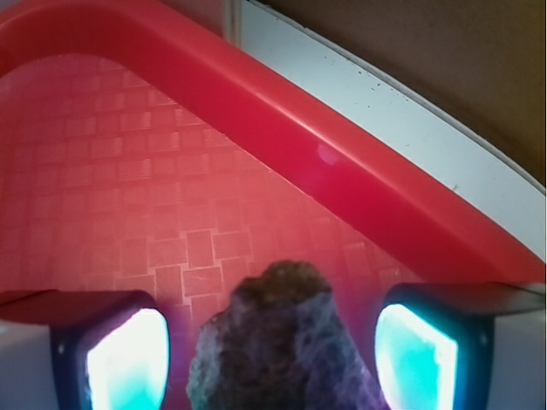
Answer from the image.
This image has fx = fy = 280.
estimated depth of the surface at (249, 211) ... 8.0 centimeters.
the surface at (507, 31) depth ... 7.4 centimeters.
distance from camera to the surface at (231, 191) ... 8.2 centimeters.
range the surface at (231, 191) to the surface at (507, 31) ... 9.7 centimeters.
